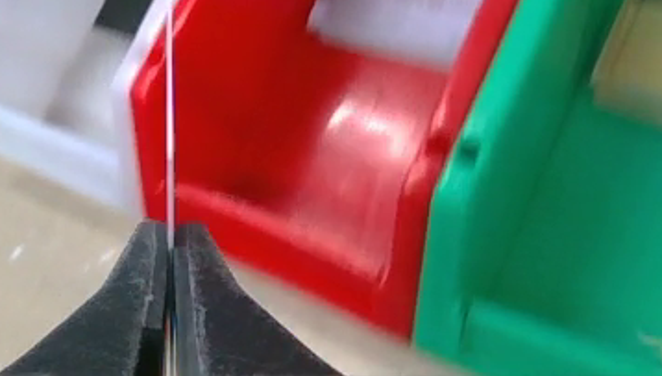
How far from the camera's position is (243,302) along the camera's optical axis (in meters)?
0.103

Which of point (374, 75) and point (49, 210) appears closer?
point (374, 75)

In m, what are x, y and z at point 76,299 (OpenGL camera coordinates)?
(-0.119, -0.052, -0.365)

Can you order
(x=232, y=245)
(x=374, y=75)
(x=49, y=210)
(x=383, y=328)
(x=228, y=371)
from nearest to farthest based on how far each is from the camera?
(x=228, y=371), (x=383, y=328), (x=232, y=245), (x=374, y=75), (x=49, y=210)

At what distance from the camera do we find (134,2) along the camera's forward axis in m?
0.398

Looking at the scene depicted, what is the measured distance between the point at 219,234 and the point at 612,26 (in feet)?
0.524

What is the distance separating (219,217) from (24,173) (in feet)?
0.494

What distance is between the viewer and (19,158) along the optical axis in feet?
1.193

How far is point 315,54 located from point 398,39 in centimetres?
3.9

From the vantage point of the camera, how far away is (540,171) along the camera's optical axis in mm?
308

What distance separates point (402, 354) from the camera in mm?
313

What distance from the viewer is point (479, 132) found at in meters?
0.245

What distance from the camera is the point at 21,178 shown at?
1.309ft

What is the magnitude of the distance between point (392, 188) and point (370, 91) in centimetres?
4.5

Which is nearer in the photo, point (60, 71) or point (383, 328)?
point (383, 328)

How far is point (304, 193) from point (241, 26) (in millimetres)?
75

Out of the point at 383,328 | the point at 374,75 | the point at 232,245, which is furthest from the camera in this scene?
the point at 374,75

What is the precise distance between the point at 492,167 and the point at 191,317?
6.65 inches

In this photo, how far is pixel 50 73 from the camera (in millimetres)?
393

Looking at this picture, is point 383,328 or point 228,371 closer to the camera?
point 228,371

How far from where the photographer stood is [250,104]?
35.0 centimetres

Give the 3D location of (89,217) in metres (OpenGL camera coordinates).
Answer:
(-0.117, -0.015, -0.378)

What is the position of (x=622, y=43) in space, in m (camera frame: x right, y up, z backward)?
(0.101, 0.051, -0.304)
